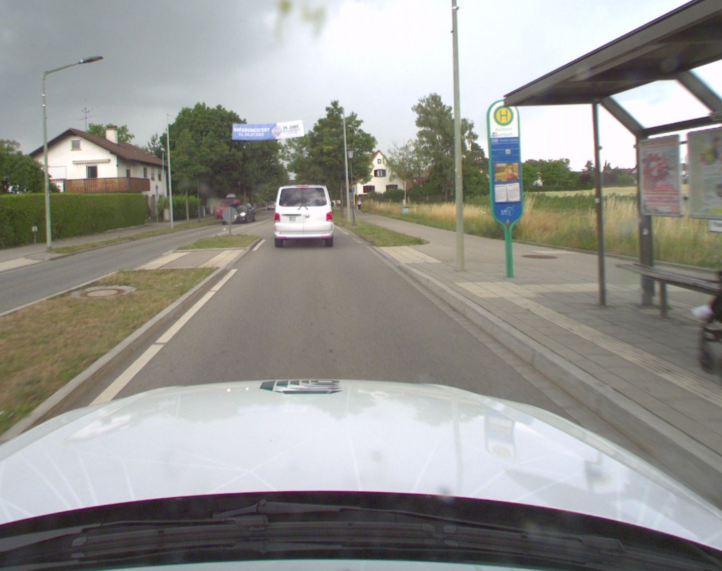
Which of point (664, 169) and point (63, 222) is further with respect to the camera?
point (63, 222)

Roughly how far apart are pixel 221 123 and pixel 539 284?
5164cm

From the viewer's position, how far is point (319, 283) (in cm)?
881

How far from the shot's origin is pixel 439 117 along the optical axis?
75671mm

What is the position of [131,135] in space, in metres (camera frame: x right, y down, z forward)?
(-33.54, -21.01, 64.39)

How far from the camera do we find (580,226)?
13.8 metres

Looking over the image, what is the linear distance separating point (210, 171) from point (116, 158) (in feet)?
43.9

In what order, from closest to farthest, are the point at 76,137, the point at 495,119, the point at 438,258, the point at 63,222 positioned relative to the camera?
the point at 495,119 < the point at 438,258 < the point at 63,222 < the point at 76,137

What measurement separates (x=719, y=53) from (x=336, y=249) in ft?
36.5

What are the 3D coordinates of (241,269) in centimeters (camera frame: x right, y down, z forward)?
(-268, -34, 1056)

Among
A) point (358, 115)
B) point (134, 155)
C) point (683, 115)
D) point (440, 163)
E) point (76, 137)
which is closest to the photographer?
point (683, 115)

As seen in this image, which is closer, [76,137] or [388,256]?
[388,256]

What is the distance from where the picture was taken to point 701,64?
467 centimetres

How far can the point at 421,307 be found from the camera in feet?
23.2

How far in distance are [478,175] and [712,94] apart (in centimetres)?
7459

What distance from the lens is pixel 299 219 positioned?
47.1 ft

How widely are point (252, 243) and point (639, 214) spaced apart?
11.8 metres

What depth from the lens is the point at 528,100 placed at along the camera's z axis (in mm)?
5951

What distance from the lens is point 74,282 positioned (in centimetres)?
950

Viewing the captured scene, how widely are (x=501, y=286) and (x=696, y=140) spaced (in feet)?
10.2

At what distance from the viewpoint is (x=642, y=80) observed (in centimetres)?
483

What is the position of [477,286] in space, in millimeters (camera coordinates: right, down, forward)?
(1692, -38, 7778)
